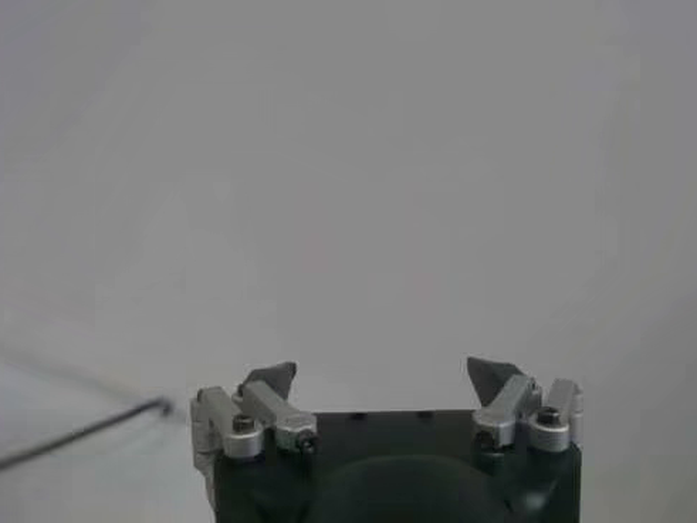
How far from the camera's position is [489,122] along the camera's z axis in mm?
374

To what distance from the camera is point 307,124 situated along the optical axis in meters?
0.412

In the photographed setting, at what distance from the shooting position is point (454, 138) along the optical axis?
383 millimetres

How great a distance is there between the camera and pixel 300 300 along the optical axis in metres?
0.452

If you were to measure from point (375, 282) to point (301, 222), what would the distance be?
0.087 meters

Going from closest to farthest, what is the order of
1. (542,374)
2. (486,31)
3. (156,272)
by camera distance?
(486,31)
(542,374)
(156,272)

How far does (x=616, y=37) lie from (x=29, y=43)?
0.500 meters

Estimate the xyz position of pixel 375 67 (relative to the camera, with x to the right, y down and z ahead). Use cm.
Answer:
(2.3, -15.9, 38.6)

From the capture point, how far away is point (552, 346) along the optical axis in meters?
0.402

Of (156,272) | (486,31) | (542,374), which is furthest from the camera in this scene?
(156,272)

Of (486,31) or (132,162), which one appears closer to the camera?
(486,31)

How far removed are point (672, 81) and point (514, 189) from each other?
137 mm

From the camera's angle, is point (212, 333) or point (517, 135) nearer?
point (517, 135)

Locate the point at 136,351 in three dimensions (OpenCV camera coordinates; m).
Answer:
(-0.211, 0.090, 0.479)

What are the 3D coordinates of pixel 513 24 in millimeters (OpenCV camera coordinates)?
(126, -180, 354)

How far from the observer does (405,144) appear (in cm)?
39.4

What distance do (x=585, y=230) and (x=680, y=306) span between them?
0.100 metres

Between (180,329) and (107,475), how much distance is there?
0.455ft

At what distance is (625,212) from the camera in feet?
1.194

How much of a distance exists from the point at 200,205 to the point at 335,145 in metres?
0.143

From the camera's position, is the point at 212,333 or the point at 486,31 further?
the point at 212,333

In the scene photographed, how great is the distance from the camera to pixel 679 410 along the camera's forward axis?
0.388 meters

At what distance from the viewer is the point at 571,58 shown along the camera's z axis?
0.350 m
